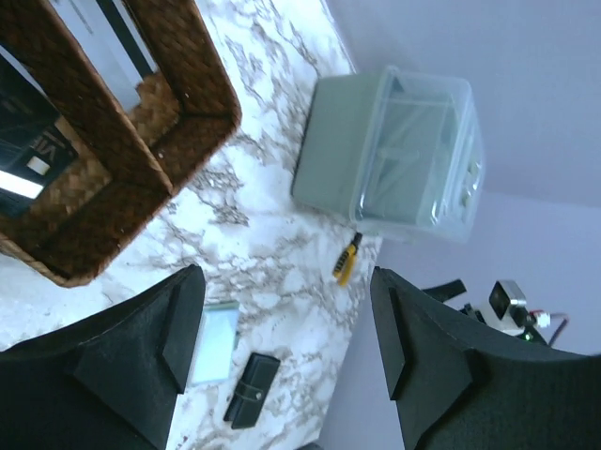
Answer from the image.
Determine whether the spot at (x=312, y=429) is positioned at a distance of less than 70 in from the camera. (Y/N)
Y
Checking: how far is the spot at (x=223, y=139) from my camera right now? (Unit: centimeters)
30.2
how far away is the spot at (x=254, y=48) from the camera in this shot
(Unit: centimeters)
42.1
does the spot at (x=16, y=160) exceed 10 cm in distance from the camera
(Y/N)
Y
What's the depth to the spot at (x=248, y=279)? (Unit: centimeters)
50.7
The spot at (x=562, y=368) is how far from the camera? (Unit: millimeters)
43
